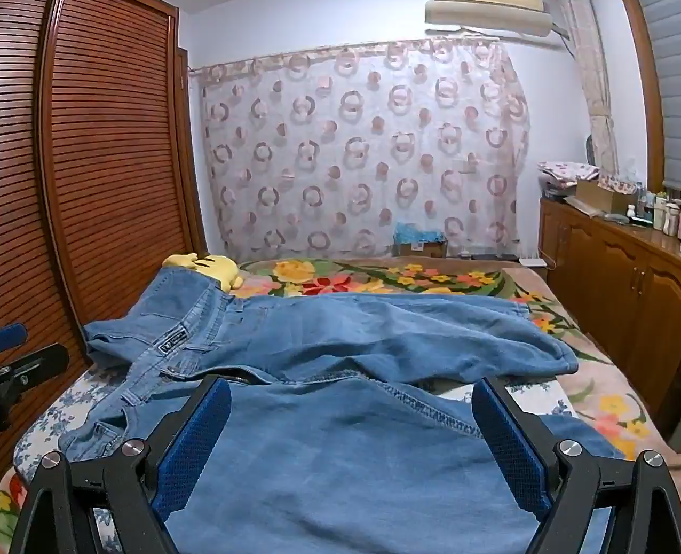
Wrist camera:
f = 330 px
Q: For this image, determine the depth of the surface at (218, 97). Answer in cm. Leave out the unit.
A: 197.1
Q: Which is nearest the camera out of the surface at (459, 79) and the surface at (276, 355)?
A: surface at (276, 355)
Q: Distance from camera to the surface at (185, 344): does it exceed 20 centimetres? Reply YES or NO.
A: YES
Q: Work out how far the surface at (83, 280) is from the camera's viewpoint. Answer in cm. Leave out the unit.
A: 78.0
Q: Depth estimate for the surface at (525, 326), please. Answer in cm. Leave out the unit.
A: 39.8
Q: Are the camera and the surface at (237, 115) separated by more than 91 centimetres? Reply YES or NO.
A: YES
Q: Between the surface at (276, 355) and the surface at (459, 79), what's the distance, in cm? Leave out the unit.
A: 201.2
